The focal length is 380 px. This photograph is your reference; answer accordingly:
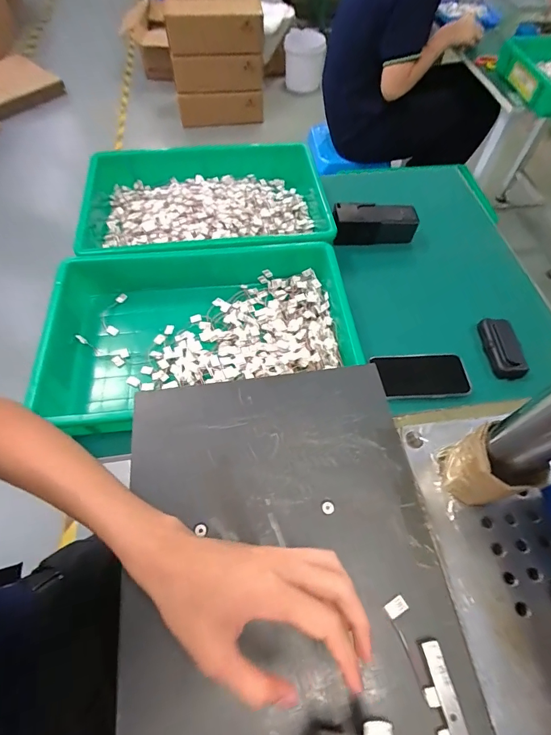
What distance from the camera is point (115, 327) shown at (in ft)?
2.05

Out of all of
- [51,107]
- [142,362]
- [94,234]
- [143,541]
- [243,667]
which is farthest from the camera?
[51,107]

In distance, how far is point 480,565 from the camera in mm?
365

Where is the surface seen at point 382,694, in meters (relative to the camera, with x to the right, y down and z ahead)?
(0.089, 0.272, 0.317)

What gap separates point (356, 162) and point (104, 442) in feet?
4.46

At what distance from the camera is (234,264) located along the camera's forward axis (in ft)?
2.11

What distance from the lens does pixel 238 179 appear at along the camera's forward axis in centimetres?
81.0

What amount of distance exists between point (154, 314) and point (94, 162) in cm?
34.8

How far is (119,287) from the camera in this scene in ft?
2.12

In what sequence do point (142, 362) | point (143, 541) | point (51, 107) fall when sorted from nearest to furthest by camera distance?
point (143, 541), point (142, 362), point (51, 107)

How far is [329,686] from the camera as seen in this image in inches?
12.66

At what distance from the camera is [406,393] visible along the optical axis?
566 mm

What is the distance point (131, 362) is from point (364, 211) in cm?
51.0

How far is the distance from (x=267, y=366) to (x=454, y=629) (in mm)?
375

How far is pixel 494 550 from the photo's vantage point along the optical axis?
0.37 metres

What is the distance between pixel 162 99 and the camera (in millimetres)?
2190

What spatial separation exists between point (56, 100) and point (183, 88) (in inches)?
26.67

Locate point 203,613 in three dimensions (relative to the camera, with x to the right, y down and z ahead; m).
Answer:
(-0.046, 0.158, 0.244)

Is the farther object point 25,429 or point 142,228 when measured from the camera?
point 142,228

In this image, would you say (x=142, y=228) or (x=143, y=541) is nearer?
(x=143, y=541)

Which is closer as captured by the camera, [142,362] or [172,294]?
[142,362]

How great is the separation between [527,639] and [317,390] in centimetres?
30.0

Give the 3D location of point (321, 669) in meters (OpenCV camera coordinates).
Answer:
(0.039, 0.260, 0.327)
